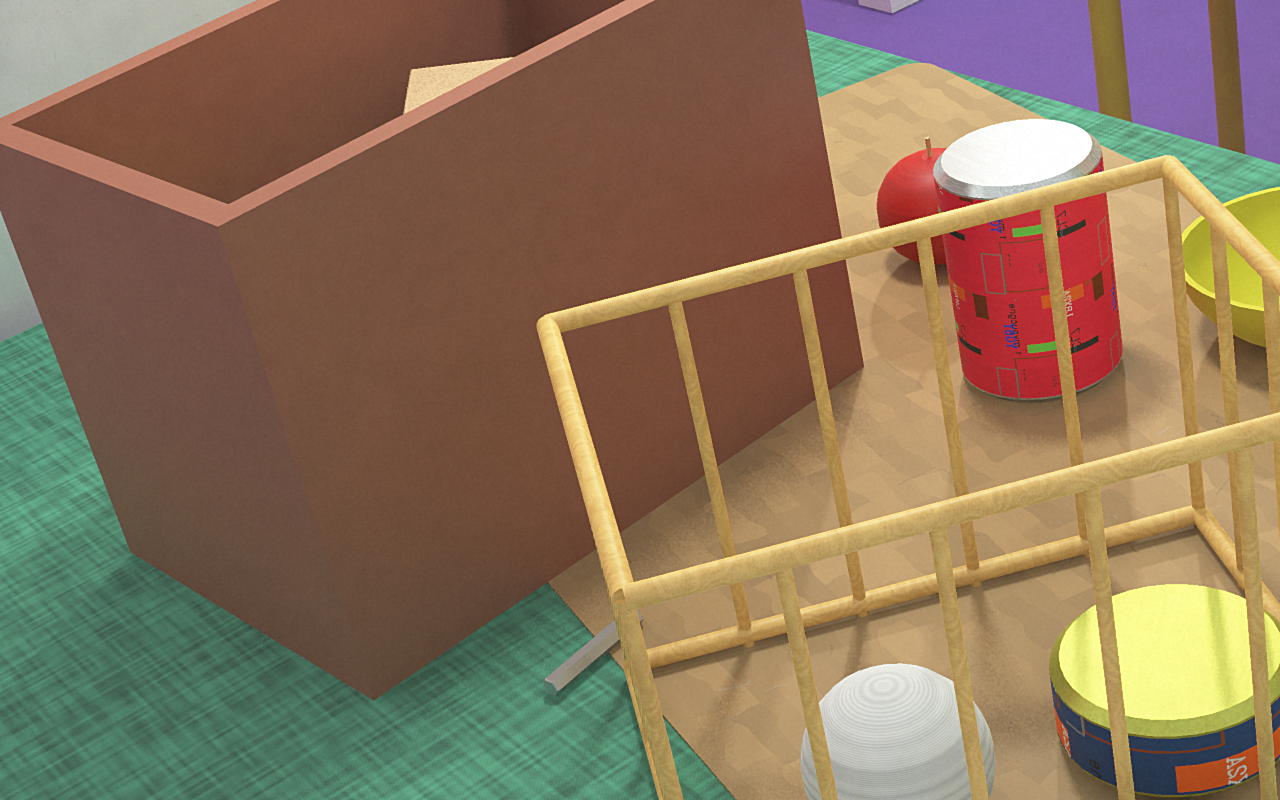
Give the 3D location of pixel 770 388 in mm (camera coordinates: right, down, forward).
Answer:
(60, -5, 1025)

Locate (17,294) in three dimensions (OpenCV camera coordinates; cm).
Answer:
(-36.7, -6.2, 130.9)

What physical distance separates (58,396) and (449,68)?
323mm

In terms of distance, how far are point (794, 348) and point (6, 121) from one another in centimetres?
36.4

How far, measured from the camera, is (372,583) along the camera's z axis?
896mm

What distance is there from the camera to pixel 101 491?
1.112 metres

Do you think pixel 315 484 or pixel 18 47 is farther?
pixel 18 47

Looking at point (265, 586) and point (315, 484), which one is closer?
point (315, 484)

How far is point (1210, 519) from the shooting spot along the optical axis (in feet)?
2.917

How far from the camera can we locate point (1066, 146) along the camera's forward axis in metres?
0.974

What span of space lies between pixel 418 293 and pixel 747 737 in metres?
0.215

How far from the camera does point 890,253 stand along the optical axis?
1160 millimetres

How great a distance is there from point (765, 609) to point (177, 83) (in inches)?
13.88

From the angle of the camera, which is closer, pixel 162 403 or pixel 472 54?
pixel 162 403

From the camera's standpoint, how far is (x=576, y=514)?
962mm

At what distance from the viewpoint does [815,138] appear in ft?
3.286

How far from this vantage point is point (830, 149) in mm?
1286
